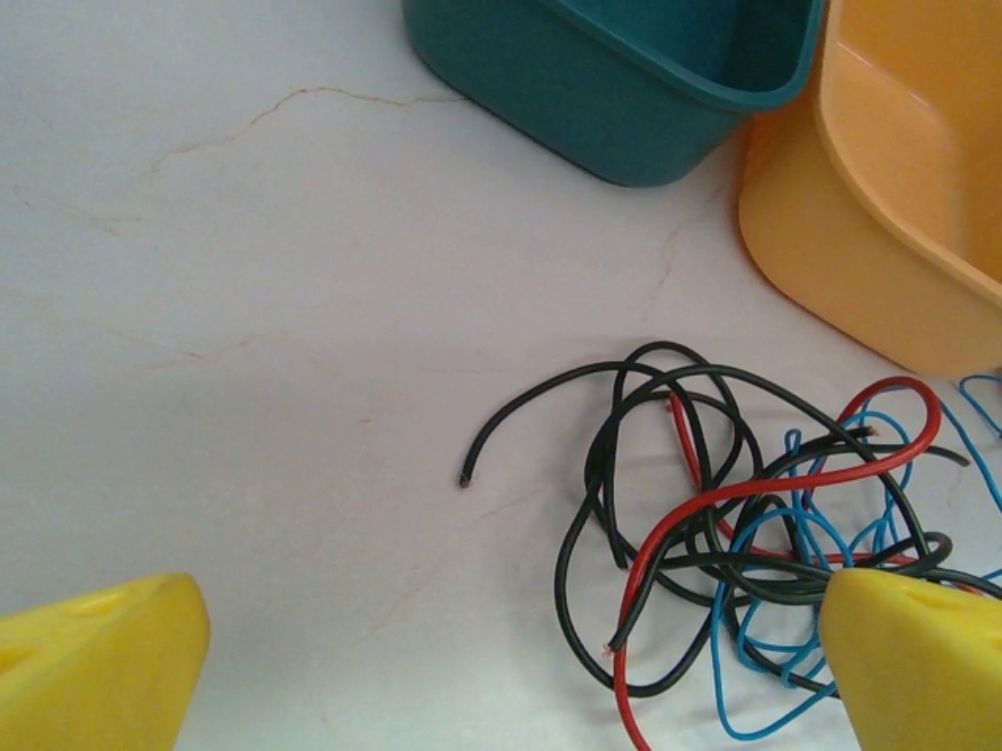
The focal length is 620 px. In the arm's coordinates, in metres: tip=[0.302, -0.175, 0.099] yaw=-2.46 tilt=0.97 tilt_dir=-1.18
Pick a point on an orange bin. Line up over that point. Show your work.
Orange bin: at (871, 204)
Spot straight below the gripper: (391, 636)
Offset right in the picture: about 0.142 m
Offset up in the picture: about 0.136 m
Picture right, in the arm's axes = (cos(yaw), sin(yaw)) = (cos(-2.46), sin(-2.46)) = (-0.777, -0.630)
Picture up, in the arm's axes = (-sin(yaw), cos(yaw)) = (0.630, -0.777)
Move = offset right * picture right + offset up * picture up = 0.142 * (-0.777, -0.630) + 0.136 * (0.630, -0.777) = (-0.025, -0.195) m
New position = tip + move = (0.302, -0.175) + (-0.025, -0.195) = (0.277, -0.370) m
Distance to move = sqrt((-0.025)^2 + (-0.195)^2) = 0.197 m
Lined up already (within 0.02 m)? 0.197 >= 0.02, so no
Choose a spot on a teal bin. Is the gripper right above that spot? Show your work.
Teal bin: at (631, 86)
Spot straight below the gripper: (391, 636)
Offset right in the picture: about 0.057 m
Offset up in the picture: about 0.170 m
Picture right, in the arm's axes = (cos(yaw), sin(yaw)) = (cos(-2.46), sin(-2.46)) = (-0.777, -0.630)
Picture up, in the arm's axes = (-sin(yaw), cos(yaw)) = (0.630, -0.777)
Move = offset right * picture right + offset up * picture up = 0.057 * (-0.777, -0.630) + 0.170 * (0.630, -0.777) = (0.063, -0.168) m
New position = tip + move = (0.302, -0.175) + (0.063, -0.168) = (0.365, -0.343) m
Distance to move = sqrt(0.063^2 + (-0.168)^2) = 0.179 m
Lined up (within 0.02 m)? 0.179 >= 0.02, so no
